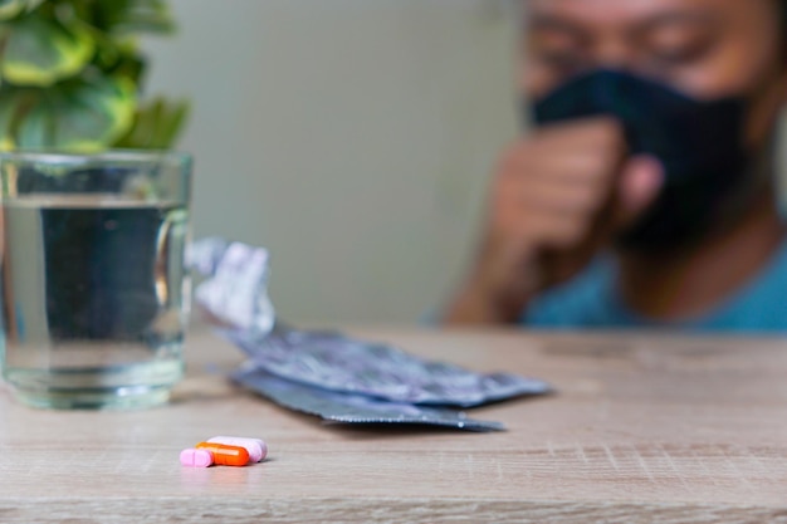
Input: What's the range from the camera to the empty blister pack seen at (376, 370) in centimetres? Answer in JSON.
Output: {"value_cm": 55.9}
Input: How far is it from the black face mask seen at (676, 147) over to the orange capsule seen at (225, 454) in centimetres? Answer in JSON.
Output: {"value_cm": 53.5}
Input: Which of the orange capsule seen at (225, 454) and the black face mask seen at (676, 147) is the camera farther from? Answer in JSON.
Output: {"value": "black face mask"}
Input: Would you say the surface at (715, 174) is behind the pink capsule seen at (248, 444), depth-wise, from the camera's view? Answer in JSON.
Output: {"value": true}
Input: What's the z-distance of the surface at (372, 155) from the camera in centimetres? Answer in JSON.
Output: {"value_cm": 95.7}
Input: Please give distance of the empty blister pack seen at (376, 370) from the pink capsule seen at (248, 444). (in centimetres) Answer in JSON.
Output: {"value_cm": 11.9}
